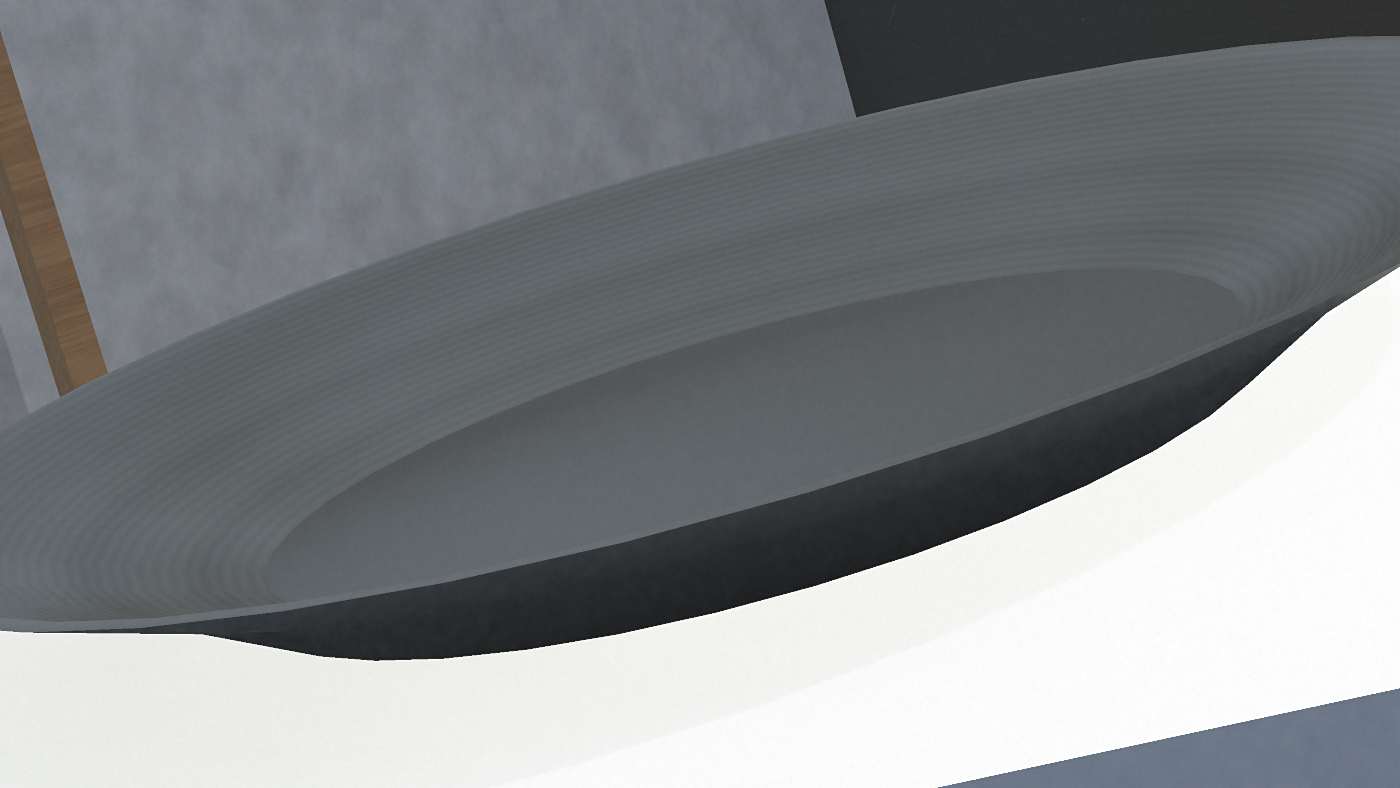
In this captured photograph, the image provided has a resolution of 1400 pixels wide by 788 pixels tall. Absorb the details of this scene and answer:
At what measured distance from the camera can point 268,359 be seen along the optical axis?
644mm

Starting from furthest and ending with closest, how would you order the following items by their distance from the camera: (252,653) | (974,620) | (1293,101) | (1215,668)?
1. (1293,101)
2. (252,653)
3. (974,620)
4. (1215,668)

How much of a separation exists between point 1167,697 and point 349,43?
13.064 ft

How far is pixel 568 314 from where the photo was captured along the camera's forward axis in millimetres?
650

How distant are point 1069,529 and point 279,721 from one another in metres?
0.093

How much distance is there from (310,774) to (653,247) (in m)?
0.182

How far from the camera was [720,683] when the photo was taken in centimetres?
48.4

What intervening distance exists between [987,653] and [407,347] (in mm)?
196

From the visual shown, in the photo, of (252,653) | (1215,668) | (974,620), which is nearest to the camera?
(1215,668)

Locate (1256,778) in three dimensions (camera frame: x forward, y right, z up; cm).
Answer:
(42.3, 5.2, -3.6)

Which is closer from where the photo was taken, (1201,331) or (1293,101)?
(1201,331)

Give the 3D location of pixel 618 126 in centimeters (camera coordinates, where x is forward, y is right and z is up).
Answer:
(466.6, -8.4, 27.4)

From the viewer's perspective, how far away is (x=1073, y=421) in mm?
480

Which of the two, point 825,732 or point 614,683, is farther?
point 614,683

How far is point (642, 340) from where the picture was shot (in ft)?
2.102

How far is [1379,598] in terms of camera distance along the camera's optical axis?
0.448 metres

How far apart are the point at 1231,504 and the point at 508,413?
0.156 m

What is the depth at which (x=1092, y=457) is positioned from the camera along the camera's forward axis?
50.9cm

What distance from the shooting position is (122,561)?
1.883 feet

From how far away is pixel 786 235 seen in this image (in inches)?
25.77

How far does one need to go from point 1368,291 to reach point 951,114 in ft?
0.348

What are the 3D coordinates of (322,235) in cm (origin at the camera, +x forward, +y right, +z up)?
(433.8, -36.0, 15.1)
